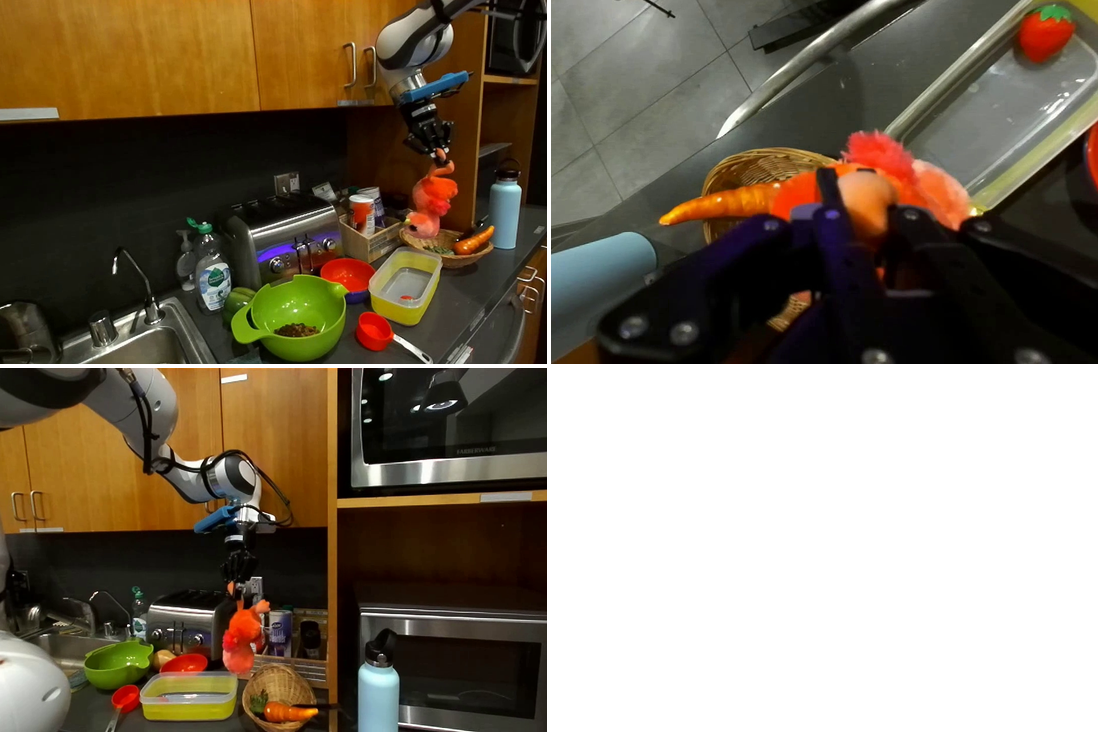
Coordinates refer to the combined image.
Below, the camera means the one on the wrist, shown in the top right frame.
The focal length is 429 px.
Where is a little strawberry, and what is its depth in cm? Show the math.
Pixel: (1046, 33)
Endpoints: (1027, 13), (1062, 48)
Size in pixels = sqrt((1062 - 1027)^2 + (48 - 13)^2) = 49 px
Real size: about 4.4 cm
Depth = focal length * real size / size in pixels = 429 * 4.4 / 49 = 38.5 cm
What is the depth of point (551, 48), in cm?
163.3
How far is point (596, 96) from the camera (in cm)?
158.1
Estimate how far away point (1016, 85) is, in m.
0.42
